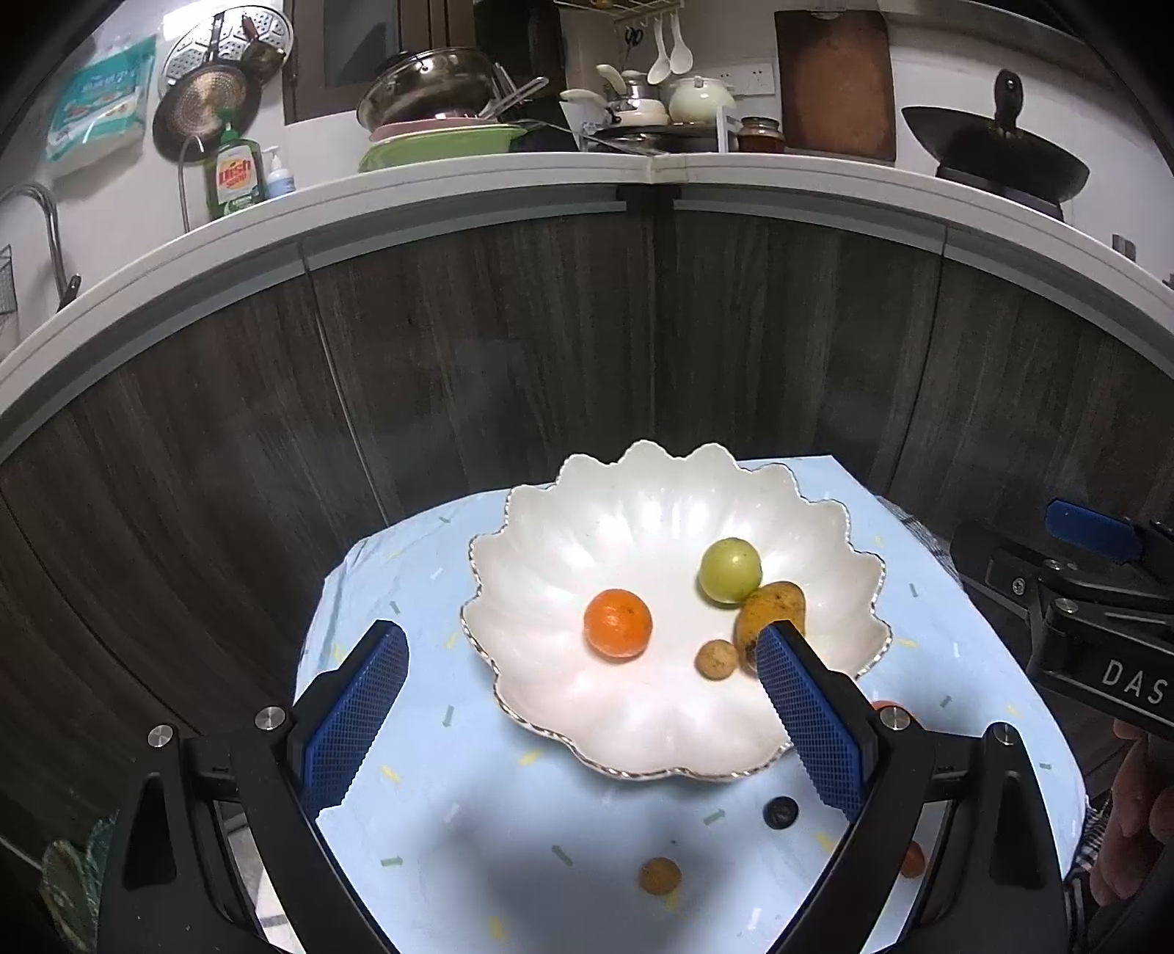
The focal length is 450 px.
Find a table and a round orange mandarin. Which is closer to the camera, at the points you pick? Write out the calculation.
Table: at (412, 823), depth ≈ 20.5 cm
Round orange mandarin: at (618, 622), depth ≈ 27.7 cm
Depths: 20.5 < 27.7
Closer: table
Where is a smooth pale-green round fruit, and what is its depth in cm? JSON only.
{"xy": [728, 571], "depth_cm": 30.2}
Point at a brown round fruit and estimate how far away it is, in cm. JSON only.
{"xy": [659, 875], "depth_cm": 16.9}
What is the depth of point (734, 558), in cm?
30.3
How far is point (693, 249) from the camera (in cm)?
50.3
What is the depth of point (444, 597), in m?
0.351
